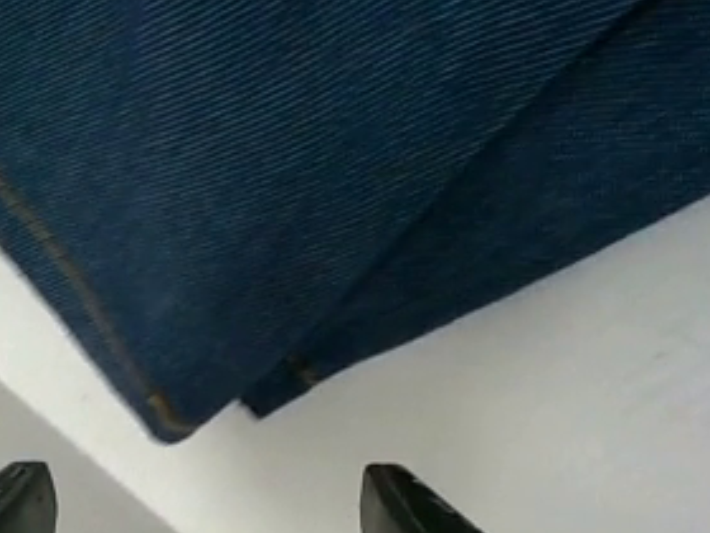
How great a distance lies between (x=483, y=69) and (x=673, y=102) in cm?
2.4

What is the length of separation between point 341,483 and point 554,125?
0.359ft

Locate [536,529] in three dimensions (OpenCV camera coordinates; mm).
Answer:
(38, 55, 199)

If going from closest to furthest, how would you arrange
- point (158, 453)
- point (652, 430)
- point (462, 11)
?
point (462, 11) → point (652, 430) → point (158, 453)

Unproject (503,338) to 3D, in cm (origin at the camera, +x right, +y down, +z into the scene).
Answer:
(2.6, 1.3, 17.4)

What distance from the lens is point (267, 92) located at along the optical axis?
13.8 cm

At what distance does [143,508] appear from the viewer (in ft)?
0.865

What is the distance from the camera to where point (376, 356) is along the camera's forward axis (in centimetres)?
18.8

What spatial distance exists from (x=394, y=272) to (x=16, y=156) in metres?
0.079

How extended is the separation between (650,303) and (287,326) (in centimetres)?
5.8

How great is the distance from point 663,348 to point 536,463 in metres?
0.040

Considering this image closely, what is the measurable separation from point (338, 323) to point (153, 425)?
52 millimetres

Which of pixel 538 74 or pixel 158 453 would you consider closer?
pixel 538 74

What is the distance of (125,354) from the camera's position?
0.188 m

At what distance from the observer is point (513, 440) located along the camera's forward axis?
18.7 centimetres

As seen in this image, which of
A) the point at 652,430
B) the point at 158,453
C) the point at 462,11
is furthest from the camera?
the point at 158,453

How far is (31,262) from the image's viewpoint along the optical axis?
19.6cm

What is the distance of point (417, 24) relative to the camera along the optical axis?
0.126m

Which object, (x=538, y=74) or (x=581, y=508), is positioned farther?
(x=581, y=508)

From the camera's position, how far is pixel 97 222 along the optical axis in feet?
0.568

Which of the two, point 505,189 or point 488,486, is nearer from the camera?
point 505,189

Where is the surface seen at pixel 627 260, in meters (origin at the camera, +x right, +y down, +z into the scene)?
(0.042, 0.000, 0.155)

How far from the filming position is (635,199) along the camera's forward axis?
0.138 metres
